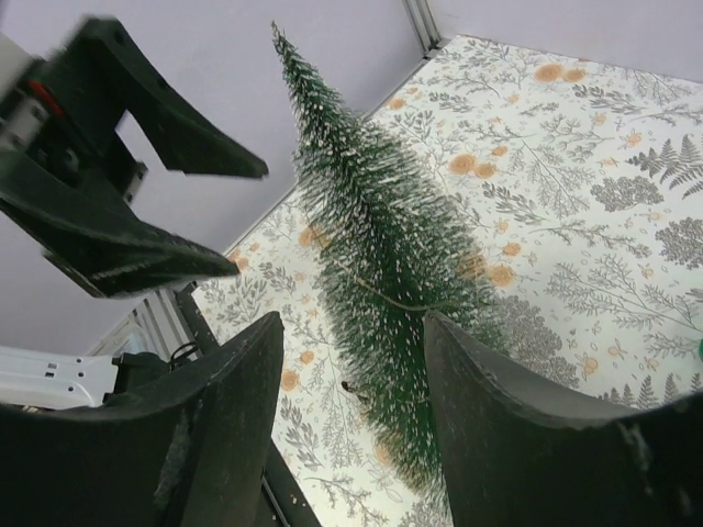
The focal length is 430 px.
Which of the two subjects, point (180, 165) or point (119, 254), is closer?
point (119, 254)

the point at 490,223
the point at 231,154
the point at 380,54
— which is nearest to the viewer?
the point at 231,154

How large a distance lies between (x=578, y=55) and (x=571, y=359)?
0.480m

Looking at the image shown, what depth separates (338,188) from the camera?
21.7 cm

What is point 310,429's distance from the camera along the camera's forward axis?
0.534 metres

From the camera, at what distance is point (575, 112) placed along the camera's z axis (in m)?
0.600

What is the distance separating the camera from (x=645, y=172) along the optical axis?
20.03 inches

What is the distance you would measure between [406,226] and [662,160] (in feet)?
1.508

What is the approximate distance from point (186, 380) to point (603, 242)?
51.5cm

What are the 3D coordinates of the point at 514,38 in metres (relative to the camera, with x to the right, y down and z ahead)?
(0.269, -0.388, 0.721)

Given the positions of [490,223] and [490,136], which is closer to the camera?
[490,223]

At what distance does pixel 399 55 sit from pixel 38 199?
825 mm

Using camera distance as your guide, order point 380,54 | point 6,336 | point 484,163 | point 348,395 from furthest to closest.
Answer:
1. point 380,54
2. point 6,336
3. point 484,163
4. point 348,395

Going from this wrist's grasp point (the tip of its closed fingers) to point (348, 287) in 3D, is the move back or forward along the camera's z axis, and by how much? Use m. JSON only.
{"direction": "forward", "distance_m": 0.087}

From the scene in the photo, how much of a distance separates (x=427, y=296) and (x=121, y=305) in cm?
76.5

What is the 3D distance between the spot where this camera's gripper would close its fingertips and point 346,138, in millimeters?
102

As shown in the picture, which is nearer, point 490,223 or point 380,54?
point 490,223

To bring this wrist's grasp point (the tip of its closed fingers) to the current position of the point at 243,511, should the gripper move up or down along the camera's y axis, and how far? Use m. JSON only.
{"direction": "down", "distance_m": 0.036}

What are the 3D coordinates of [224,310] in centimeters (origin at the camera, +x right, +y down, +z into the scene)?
(-21.9, 7.0, 71.8)

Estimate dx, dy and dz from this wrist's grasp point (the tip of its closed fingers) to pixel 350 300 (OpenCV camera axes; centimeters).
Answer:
(-0.1, -0.2, 8.8)

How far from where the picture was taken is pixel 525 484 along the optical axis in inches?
2.43

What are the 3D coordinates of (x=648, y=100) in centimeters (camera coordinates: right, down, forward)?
(38.4, -22.0, 55.7)

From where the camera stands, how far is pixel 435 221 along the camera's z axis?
0.216m

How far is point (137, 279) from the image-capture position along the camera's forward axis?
0.253 metres

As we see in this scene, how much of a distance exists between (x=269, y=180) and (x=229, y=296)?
0.846 feet

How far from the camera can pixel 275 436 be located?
1.811ft

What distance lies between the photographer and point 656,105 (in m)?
0.547
